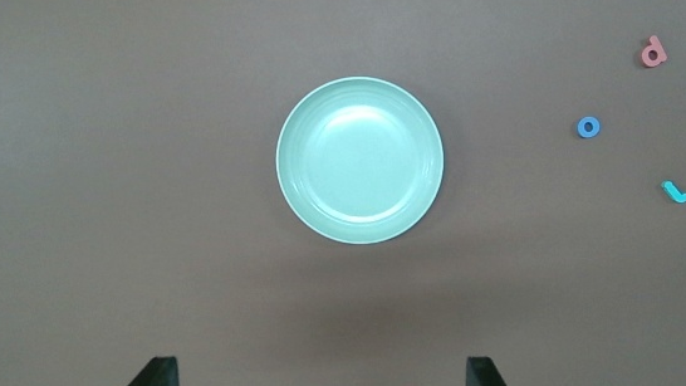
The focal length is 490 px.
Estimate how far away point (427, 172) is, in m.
0.575
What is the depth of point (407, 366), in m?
0.623
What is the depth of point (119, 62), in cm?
60.7
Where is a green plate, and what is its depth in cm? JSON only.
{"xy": [359, 146], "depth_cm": 59.0}
